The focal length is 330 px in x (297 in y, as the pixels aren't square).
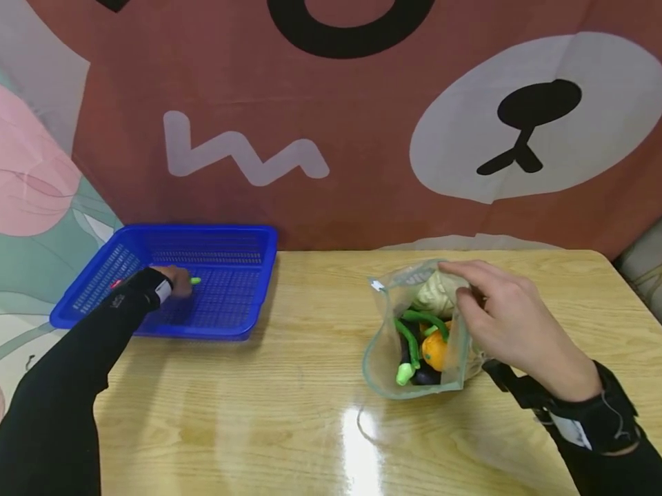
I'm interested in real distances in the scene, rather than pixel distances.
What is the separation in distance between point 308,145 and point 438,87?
19.6 centimetres

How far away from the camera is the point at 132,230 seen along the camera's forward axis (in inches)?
25.79

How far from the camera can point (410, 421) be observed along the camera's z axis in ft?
1.581

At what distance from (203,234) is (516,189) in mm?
593

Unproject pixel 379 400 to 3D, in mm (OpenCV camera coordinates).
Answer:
(74, 258, 502)

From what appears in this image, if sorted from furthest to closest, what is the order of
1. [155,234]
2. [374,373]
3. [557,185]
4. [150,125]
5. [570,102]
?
1. [155,234]
2. [557,185]
3. [150,125]
4. [570,102]
5. [374,373]

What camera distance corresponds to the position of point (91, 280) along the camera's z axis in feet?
1.920

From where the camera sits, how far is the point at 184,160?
21.92 inches

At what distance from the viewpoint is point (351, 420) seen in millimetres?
481

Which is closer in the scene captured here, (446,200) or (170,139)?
(170,139)

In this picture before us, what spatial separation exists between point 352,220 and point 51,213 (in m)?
0.523

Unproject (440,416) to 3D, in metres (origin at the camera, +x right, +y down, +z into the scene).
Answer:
(0.159, 0.274, 0.486)

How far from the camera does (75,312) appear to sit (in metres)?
0.534

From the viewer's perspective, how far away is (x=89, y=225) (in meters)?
0.594

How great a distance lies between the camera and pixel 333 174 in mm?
549

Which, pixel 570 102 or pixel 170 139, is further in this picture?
pixel 170 139

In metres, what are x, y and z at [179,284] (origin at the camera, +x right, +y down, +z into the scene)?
(-0.263, 0.071, 0.549)

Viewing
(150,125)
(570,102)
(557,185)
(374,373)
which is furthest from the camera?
(557,185)

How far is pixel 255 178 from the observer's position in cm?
56.0

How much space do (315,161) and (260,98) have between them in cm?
13.3

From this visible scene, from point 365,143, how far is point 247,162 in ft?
0.643

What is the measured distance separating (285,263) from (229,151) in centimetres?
29.5

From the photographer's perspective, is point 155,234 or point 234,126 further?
point 155,234
